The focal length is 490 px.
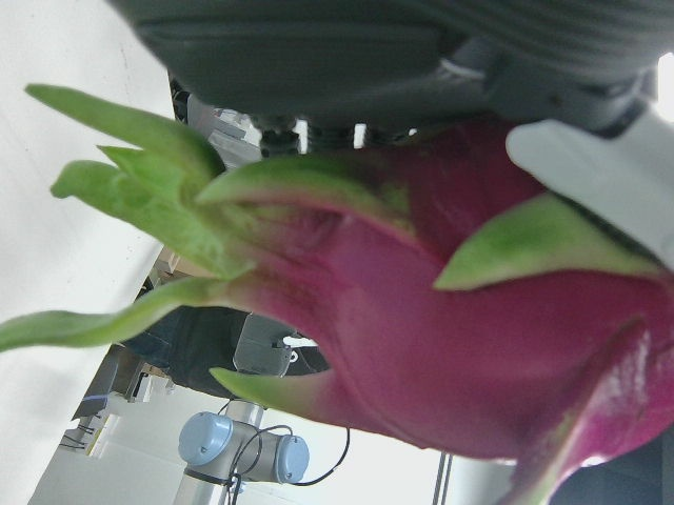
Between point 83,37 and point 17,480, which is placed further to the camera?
point 17,480

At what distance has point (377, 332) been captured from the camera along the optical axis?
99 millimetres

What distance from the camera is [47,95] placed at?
13.2 cm

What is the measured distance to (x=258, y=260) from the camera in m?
0.11

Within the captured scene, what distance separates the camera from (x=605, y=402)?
8.8 centimetres

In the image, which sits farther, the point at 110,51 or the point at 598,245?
the point at 110,51

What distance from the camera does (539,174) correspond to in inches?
3.29

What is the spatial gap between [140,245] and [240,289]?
117.0 cm

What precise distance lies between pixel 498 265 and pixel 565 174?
0.061 ft

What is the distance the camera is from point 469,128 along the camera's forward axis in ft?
0.31

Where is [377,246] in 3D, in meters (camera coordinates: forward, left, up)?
(0.097, -0.008, 0.001)

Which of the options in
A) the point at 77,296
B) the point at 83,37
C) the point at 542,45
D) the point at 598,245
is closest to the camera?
the point at 542,45

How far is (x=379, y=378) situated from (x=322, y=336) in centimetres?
1.5

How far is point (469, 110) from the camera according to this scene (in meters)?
0.09

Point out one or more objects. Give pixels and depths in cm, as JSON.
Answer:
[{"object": "fruit", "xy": [452, 347], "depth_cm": 9.3}]

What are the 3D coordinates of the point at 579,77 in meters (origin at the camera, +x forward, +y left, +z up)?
(0.068, -0.034, 0.024)

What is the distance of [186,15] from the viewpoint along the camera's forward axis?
0.07 meters

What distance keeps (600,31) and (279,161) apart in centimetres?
6.2
